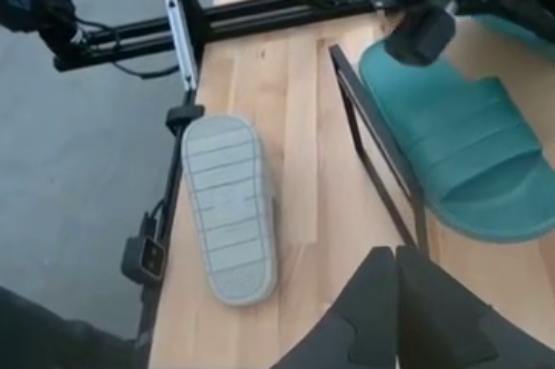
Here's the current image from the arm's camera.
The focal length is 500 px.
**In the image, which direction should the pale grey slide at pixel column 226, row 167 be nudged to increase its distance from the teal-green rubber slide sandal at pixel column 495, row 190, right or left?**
left

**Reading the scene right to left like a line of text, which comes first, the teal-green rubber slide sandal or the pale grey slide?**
the teal-green rubber slide sandal

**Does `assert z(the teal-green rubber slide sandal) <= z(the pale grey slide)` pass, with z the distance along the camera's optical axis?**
yes

